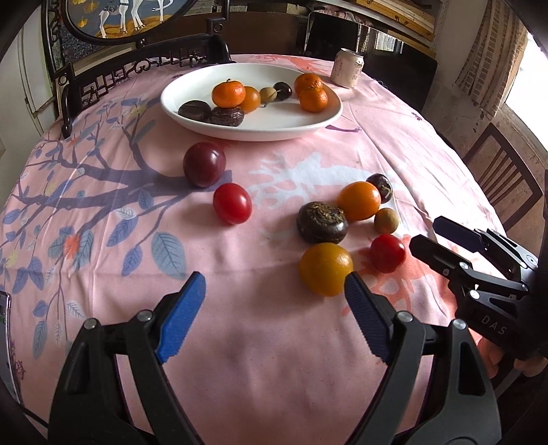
**How wide is the red tomato where the fingers would close on it?**
28 millimetres

**Please estimate how far the red tomato at (232, 203) lies from the plum at (204, 164).**
45 millimetres

**Report the depth value at the yellow fruit at (326, 269).**
127 millimetres

**Do you think the plum or the dark carved screen stand is closer to the camera?**
the plum

**Taking depth into account, what's the distance between the drink can at (348, 67) and the dark carved screen stand at (137, 68)?**
458 millimetres

